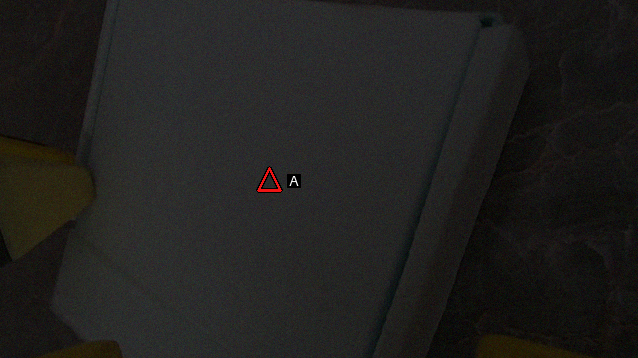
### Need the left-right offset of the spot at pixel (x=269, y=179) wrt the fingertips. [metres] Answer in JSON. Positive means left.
{"left_m": 0.008}

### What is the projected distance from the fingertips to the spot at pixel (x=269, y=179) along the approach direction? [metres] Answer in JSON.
{"result_m": 0.042}

